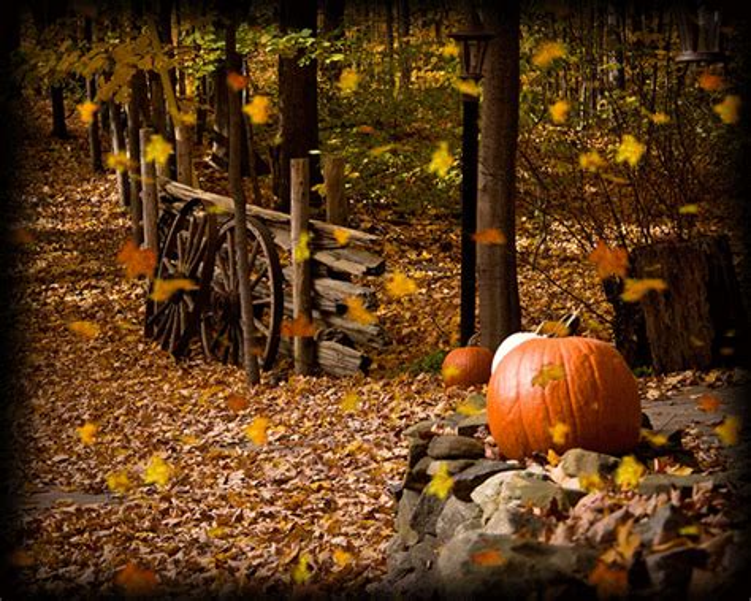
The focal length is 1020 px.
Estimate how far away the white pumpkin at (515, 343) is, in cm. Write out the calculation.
Endpoints: (491, 373), (545, 336)
Actual span ≈ 38.9 cm
Span in the image = sqrt((545 - 491)^2 + (373 - 336)^2) = 65 px
Depth = focal length * actual span / span in the image = 1020 * 38.9 / 65 = 610.4 cm
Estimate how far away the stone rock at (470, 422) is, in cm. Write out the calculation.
Endpoints: (457, 428), (487, 421)
Actual span ≈ 17.3 cm
Span in the image = sqrt((487 - 457)^2 + (428 - 421)^2) = 31 px
Depth = focal length * actual span / span in the image = 1020 * 17.3 / 31 = 569.2 cm
